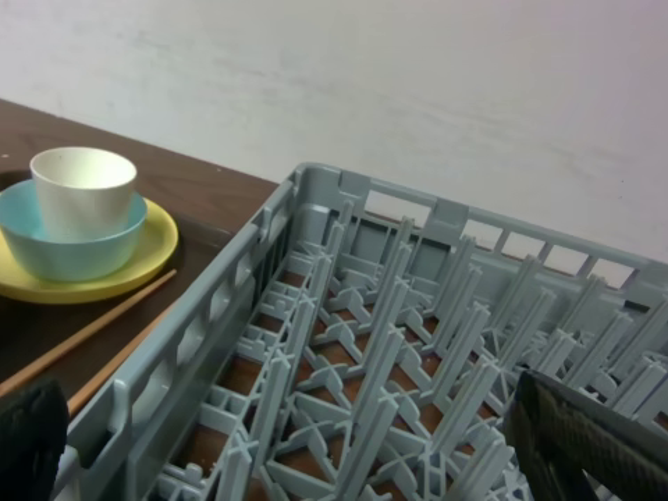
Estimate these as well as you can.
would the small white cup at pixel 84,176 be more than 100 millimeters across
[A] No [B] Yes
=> [A] No
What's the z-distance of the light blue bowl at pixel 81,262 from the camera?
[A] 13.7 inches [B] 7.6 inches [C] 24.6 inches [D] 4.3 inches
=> [A] 13.7 inches
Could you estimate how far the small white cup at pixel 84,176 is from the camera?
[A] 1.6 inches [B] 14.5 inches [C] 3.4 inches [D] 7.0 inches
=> [B] 14.5 inches
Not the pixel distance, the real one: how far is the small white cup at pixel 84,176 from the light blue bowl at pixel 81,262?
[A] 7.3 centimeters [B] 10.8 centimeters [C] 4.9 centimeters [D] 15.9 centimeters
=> [A] 7.3 centimeters
